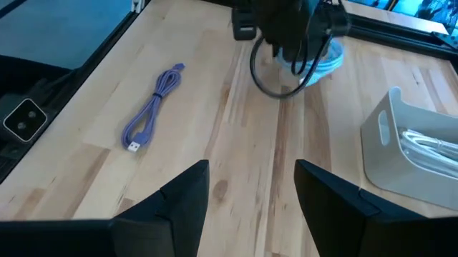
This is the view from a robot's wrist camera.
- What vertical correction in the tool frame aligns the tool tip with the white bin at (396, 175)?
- 4.1 in down
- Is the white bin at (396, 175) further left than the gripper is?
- Nope
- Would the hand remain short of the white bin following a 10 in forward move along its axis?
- Nope
